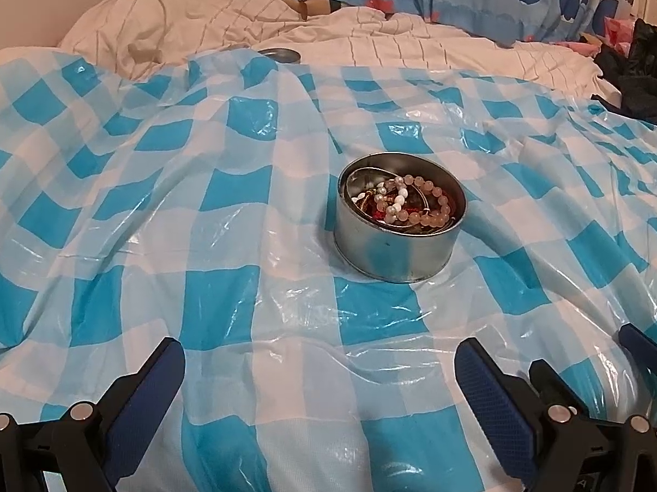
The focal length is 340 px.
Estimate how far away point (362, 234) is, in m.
0.23
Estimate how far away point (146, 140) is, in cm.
31.5
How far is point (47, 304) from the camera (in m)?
0.19
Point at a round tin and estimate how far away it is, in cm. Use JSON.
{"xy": [381, 253], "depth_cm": 22.6}
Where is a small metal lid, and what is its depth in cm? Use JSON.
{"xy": [288, 56], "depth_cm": 61.9}
